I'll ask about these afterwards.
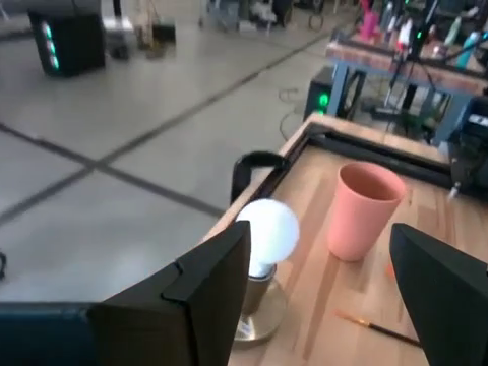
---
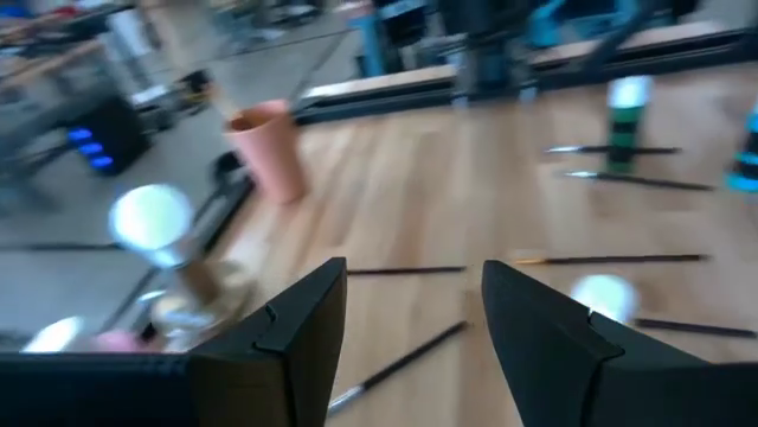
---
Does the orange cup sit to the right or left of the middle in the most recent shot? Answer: Left.
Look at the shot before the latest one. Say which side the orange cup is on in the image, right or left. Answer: Right.
